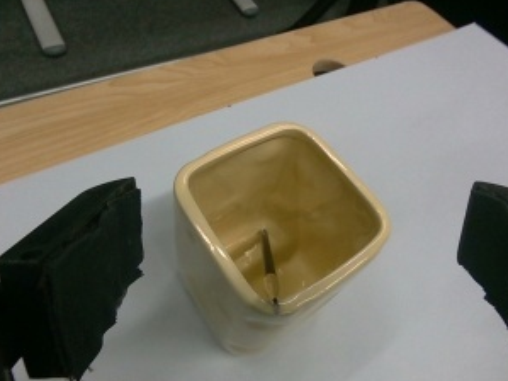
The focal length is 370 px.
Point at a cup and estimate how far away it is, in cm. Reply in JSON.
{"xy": [281, 237], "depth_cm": 26.8}
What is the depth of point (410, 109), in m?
0.387
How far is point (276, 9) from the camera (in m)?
1.524
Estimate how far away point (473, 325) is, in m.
0.268
